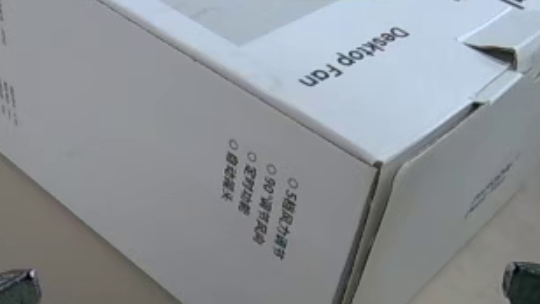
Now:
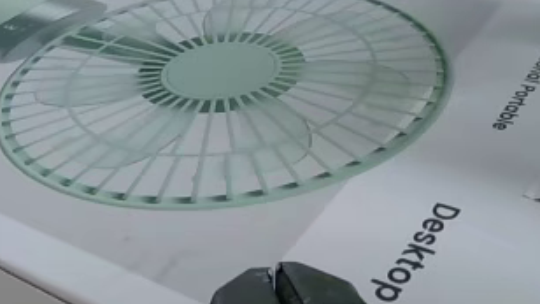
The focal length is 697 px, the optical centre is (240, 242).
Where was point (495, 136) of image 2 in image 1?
[450, 3]
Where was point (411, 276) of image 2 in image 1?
[363, 57]
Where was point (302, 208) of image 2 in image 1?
[302, 6]
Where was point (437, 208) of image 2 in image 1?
[394, 29]
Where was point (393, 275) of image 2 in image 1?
[352, 53]
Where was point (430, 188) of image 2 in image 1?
[393, 18]
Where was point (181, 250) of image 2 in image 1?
[211, 6]
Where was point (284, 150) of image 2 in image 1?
out of view
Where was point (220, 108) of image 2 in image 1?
out of view
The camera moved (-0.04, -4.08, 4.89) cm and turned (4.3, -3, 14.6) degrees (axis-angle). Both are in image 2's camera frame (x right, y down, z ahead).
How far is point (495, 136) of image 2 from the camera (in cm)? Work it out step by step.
In image 1: (450, 3)
Lens distortion: small
Corrected for the turn = (450, 3) rotated by (-4.3, 3, -14.6) degrees = (424, 8)
Shift in y = 8 - 136 = -128 px
Pixels from centre = 8 - 242 = -234 px
Depth = (focal length * move down - pixels from centre * move ahead) / shift = (697 * (-4.08) - (-234) * 4.89) / (-128) = (-2843.76 - (-1144.26)) / (-128) = -1699.5 / (-128) = 13.3 cm
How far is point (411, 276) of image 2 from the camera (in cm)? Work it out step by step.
In image 1: (363, 57)
Lens distortion: small
Corrected for the turn = (363, 57) rotated by (-4.3, 3, -14.6) degrees = (354, 81)
Shift in y = 81 - 276 = -195 px
Pixels from centre = 81 - 242 = -161 px
Depth = (focal length * move down - pixels from centre * move ahead) / shift = (697 * (-4.08) - (-161) * 4.89) / (-195) = (-2843.76 - (-787.29)) / (-195) = -2056.47 / (-195) = 10.5 cm
